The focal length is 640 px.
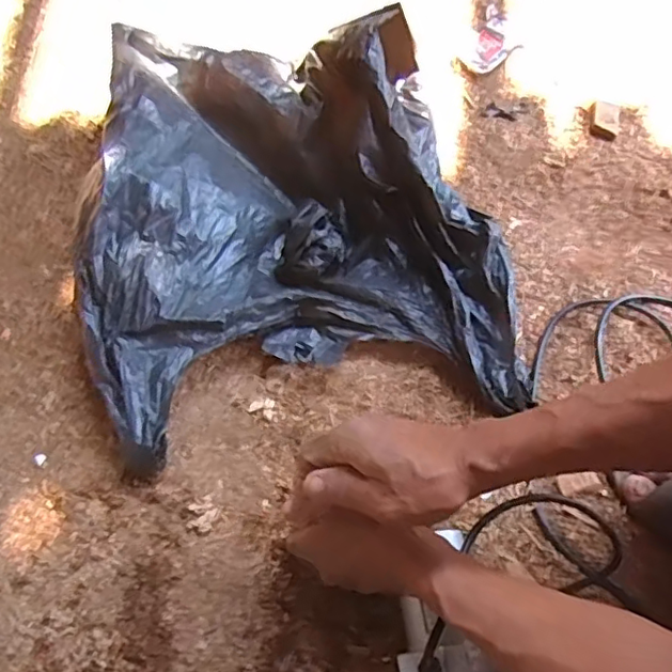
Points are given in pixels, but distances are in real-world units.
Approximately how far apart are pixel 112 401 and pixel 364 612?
28.6 cm

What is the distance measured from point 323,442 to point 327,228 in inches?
11.37

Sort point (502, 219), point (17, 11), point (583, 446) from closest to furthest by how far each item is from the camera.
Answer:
point (583, 446) < point (502, 219) < point (17, 11)

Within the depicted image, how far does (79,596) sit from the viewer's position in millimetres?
534

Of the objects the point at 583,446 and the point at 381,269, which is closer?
the point at 583,446

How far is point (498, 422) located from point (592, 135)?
544 mm

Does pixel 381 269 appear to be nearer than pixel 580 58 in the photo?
Yes

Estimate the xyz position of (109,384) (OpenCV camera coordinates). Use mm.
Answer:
(-202, 43, 568)

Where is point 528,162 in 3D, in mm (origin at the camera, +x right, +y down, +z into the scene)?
(238, -214, 787)

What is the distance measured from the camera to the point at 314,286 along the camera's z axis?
0.674m

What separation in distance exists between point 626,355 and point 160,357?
468 millimetres

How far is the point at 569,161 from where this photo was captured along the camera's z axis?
31.00 inches

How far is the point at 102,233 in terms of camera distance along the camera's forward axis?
0.586 meters

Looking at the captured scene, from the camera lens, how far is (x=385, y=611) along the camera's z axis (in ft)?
1.790

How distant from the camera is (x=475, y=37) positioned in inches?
34.12

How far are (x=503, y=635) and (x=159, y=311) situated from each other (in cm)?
39.6

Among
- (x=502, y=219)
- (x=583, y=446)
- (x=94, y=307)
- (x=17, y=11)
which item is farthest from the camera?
(x=17, y=11)

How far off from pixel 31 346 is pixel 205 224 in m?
0.216

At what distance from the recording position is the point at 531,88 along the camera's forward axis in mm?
852

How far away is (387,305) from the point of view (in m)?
0.657

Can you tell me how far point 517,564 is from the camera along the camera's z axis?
56.7cm

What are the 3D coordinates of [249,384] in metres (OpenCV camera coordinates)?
(-0.087, 0.048, 0.641)

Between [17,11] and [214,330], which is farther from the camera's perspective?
[17,11]
